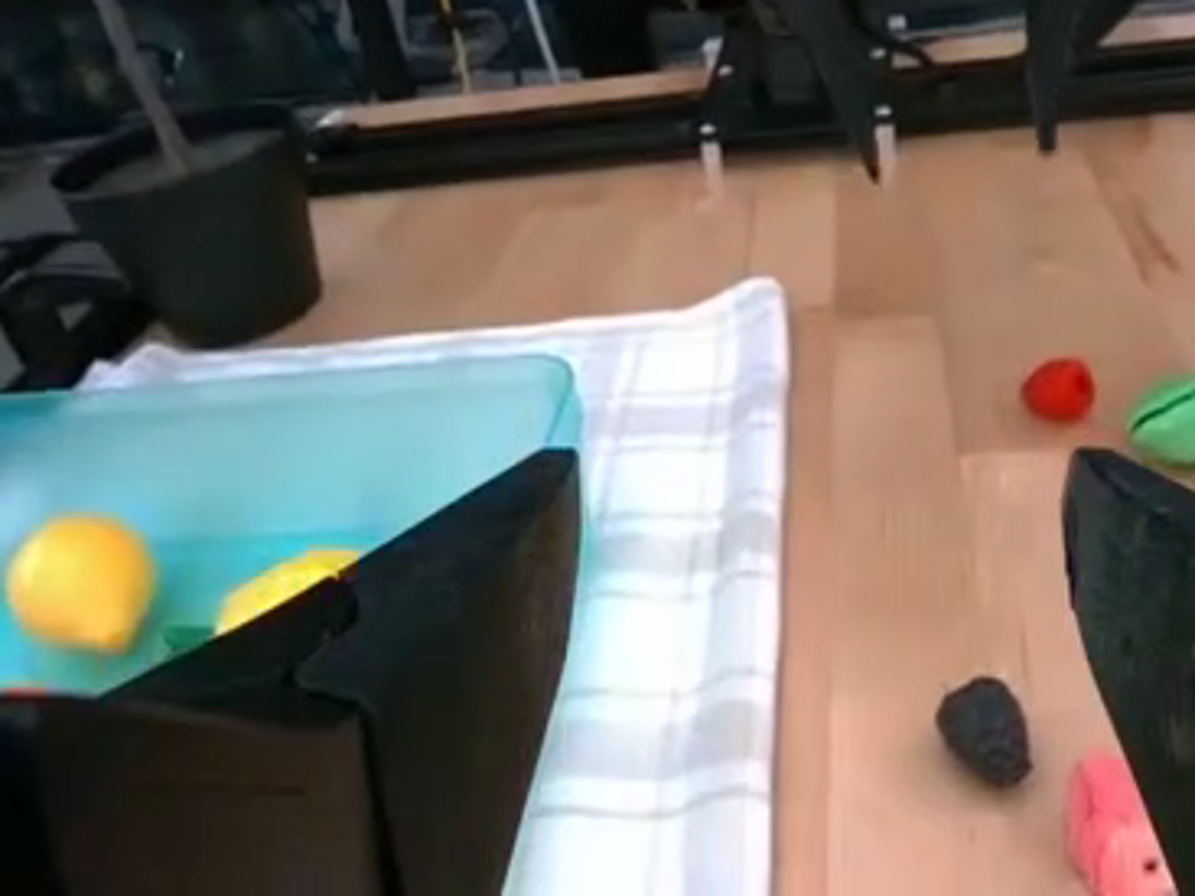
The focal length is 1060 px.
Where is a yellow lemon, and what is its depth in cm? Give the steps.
Position in the image: (83, 581)
Endpoints: (70, 647), (91, 515)
Span in the image = sqrt((91 - 70)^2 + (647 - 515)^2) = 134 px
True span: about 4.3 cm
Depth = focal length * true span / span in the image = 1060 * 4.3 / 134 = 34.0 cm
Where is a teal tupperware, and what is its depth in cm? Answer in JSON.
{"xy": [255, 470], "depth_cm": 39.4}
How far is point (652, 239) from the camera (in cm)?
58.2
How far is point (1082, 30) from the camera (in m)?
0.613
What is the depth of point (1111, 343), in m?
0.441
